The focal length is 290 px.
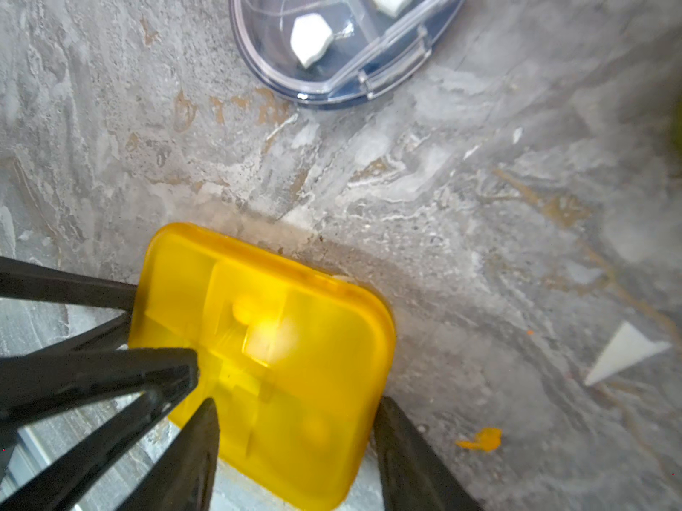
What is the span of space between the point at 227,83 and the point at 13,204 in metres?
0.169

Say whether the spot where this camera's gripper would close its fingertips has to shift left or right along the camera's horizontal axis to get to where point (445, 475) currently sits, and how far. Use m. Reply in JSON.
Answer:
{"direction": "right", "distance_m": 0.036}

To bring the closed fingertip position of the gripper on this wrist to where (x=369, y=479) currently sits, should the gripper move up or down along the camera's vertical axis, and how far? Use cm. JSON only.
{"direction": "down", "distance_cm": 2.7}

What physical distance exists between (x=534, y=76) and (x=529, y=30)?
0.041 feet

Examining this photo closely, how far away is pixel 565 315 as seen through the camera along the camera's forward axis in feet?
0.303

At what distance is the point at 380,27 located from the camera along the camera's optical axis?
83mm

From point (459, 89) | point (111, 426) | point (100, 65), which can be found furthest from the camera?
point (100, 65)

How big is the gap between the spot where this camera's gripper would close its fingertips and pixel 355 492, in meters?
0.040

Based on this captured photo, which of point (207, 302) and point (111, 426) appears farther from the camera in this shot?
point (207, 302)

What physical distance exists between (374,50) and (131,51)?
0.125 metres

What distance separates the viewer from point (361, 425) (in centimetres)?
8.7

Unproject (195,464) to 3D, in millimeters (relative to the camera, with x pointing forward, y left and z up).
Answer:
(69, 37, -50)

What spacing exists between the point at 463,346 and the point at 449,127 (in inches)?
2.58

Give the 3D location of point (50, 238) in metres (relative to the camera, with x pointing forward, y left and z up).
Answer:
(0.145, 0.171, 0.009)

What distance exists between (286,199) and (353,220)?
0.091ft

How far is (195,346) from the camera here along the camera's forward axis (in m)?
0.098

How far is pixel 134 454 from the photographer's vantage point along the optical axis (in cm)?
13.5

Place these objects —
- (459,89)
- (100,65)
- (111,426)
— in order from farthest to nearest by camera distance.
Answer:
(100,65), (459,89), (111,426)

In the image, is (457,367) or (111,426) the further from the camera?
(457,367)

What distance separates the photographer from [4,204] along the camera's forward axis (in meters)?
0.155

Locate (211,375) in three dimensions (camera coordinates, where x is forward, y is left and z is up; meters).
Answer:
(0.096, 0.046, -0.040)

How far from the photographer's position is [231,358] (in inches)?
3.70

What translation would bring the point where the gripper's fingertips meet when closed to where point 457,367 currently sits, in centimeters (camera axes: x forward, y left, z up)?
(0.4, -5.0, 1.6)

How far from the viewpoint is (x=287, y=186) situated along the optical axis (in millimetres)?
110

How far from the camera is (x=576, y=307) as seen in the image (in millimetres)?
92

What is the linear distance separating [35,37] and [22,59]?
1.6 cm
